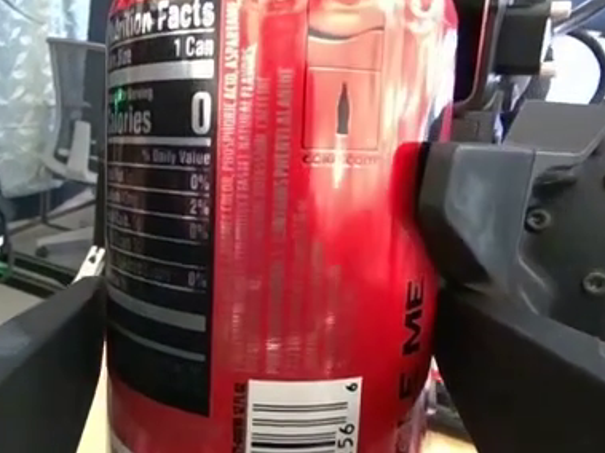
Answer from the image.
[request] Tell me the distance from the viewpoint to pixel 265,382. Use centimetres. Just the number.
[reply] 7.9
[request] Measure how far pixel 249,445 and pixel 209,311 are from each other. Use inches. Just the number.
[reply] 0.9
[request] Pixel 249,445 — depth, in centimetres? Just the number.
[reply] 8.0
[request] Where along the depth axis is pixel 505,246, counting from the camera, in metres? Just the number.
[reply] 0.098
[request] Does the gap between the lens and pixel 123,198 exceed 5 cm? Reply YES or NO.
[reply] YES
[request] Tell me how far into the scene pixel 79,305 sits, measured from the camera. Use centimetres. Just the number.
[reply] 8.5
